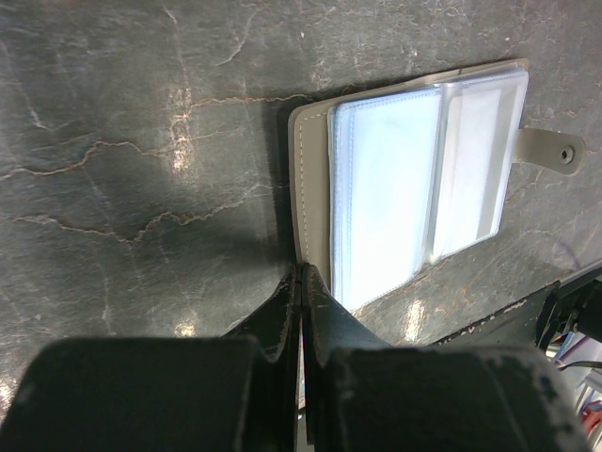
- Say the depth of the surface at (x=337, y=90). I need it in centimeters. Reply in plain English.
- The z-distance from the camera to the surface at (x=337, y=90) is 13.9 cm.
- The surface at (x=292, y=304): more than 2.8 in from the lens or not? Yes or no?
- Yes.
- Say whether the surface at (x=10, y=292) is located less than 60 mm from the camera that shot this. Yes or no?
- No.
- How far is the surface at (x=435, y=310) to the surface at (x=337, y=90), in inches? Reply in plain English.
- Between the surface at (x=435, y=310) and the surface at (x=337, y=90), the distance is 6.9 in.
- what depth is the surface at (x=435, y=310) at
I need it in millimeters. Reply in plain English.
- The surface at (x=435, y=310) sits 252 mm from the camera.
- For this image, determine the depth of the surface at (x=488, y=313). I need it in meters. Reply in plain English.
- Looking through the camera, the surface at (x=488, y=313) is about 0.310 m away.
